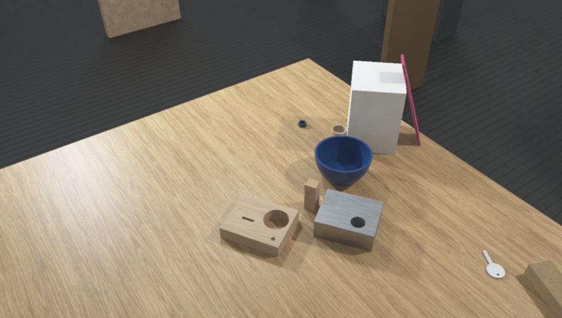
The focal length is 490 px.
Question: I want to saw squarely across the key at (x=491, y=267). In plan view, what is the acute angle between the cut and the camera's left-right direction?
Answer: About 24°.

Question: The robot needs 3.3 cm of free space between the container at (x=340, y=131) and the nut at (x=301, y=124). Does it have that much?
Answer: Yep.

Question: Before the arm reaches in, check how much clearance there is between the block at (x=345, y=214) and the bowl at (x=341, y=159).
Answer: About 3.1 cm.

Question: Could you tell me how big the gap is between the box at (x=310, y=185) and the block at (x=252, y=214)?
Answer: About 2.7 cm.

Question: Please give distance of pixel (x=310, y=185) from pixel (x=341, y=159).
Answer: About 14.9 cm.

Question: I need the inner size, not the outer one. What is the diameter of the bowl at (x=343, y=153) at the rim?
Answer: About 9.9 cm.

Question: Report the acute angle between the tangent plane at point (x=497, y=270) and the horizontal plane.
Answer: About 1°.

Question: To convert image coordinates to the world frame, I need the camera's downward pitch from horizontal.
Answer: About 40°.

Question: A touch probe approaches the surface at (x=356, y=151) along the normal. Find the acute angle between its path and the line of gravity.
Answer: About 72°.

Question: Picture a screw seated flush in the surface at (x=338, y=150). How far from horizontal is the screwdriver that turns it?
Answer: About 23°.

